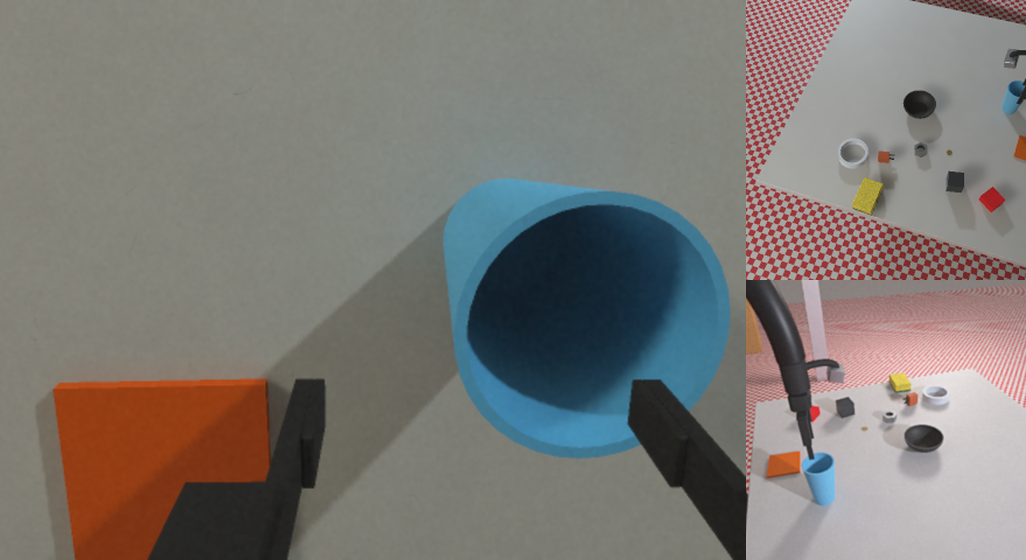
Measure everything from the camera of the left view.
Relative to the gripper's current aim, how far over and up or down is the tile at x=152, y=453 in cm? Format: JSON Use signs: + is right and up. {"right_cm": -11.2, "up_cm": -7.5}
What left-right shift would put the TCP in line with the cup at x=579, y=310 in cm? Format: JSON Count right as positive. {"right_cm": 4.4}
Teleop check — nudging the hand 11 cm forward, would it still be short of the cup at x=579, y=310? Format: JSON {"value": false}
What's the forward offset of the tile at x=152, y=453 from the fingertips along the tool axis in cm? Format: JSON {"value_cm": 11.0}
